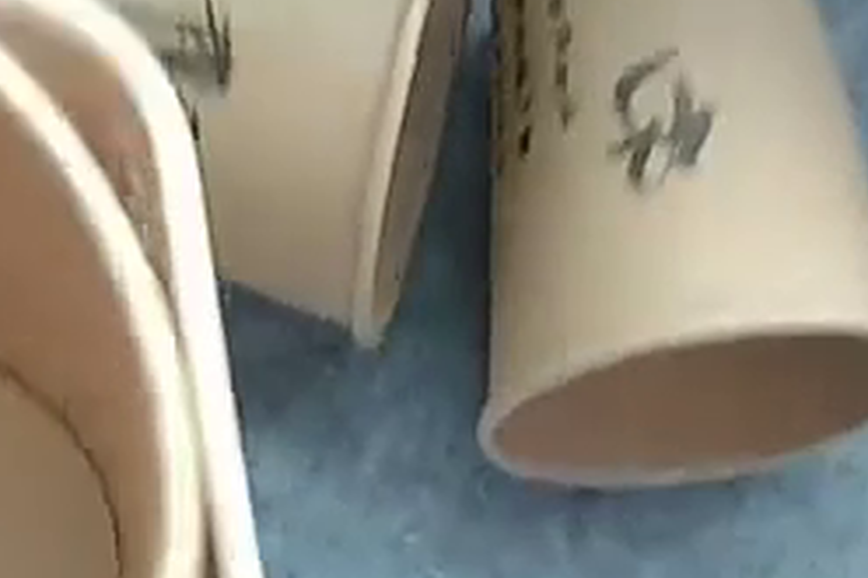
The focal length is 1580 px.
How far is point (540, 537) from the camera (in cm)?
29.2
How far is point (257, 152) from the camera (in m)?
0.23
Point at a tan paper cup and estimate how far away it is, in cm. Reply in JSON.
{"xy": [701, 292], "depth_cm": 22.7}
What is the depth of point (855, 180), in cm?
25.1
